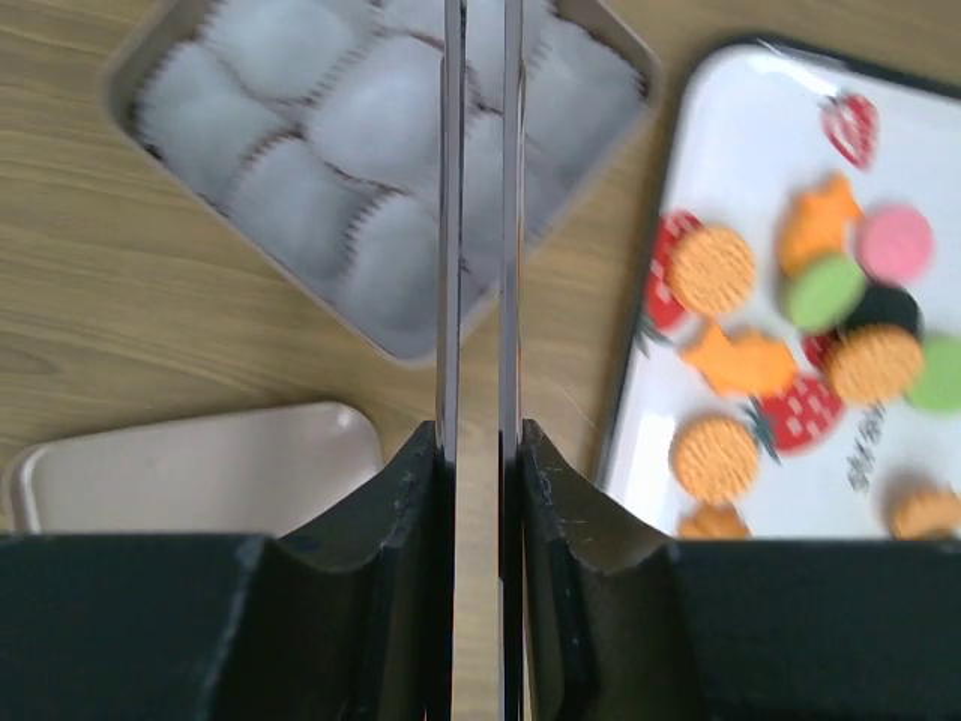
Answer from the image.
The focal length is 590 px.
Tell me how wide the orange biscuit at (712,271) is. Round it. Spell it out. five centimetres
